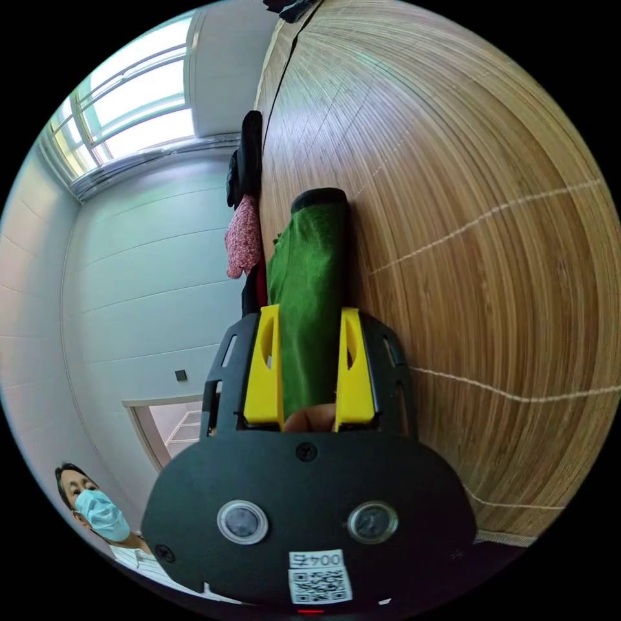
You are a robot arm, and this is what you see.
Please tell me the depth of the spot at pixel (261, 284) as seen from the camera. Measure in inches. Estimated at 34 in.
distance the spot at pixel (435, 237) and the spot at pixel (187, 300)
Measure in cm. That's roughly 202 cm.
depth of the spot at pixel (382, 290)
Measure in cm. Looks like 14 cm.
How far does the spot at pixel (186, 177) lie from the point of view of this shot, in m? Estimated at 1.57 m.
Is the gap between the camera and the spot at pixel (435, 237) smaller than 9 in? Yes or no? yes
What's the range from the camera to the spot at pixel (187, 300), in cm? I'd estimate 158 cm.
